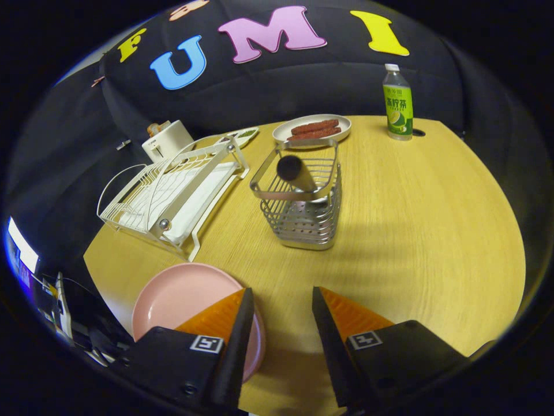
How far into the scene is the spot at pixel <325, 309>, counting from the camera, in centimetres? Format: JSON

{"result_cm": 10}

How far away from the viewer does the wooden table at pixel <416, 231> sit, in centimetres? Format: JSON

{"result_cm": 18}

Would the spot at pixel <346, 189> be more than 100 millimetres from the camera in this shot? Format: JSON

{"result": true}

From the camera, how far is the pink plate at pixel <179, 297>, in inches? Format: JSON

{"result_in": 8}

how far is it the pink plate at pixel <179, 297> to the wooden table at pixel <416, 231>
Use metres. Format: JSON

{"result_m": 0.32}

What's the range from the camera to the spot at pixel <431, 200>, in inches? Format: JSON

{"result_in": 8}

